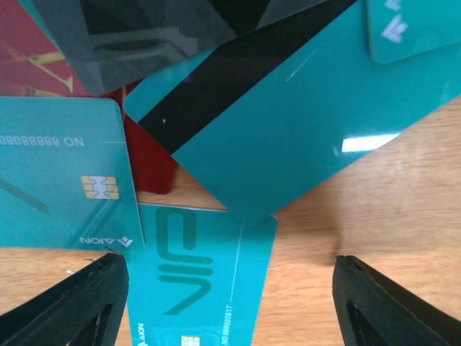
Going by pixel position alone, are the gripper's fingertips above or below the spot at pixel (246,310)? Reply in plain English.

In the photo, the gripper's fingertips are above the spot at pixel (246,310).

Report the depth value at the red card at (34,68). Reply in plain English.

It's 7.0 centimetres away.

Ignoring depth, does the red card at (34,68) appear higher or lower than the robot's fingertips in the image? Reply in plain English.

The red card at (34,68) is higher in the image.

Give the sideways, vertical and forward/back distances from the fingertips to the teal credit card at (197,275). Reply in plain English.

1.2 centimetres to the left, 0.9 centimetres down and 0.6 centimetres forward.

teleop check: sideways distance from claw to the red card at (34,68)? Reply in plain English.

4.9 centimetres to the left, more or less.

